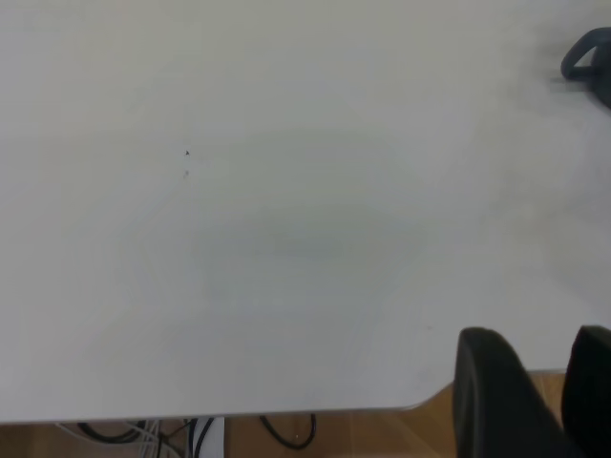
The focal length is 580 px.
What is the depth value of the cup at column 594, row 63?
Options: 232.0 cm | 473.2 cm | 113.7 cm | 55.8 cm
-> 55.8 cm
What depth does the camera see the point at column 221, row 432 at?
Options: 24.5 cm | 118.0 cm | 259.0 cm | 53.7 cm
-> 118.0 cm
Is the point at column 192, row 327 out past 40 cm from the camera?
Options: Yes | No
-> Yes
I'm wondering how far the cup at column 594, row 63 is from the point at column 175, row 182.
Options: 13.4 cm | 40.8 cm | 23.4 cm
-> 40.8 cm
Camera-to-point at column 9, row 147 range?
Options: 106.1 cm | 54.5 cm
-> 54.5 cm
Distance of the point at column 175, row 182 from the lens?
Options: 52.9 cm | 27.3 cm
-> 52.9 cm
